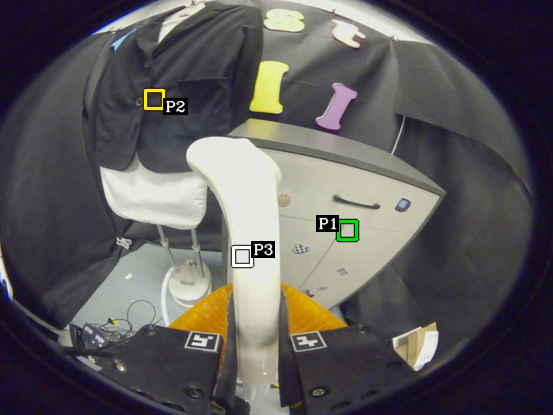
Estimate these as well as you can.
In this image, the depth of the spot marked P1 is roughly 37.3 cm.
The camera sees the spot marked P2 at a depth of 24.9 cm.
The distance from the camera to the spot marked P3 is 11.4 cm.
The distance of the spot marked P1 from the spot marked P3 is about 31.2 cm.
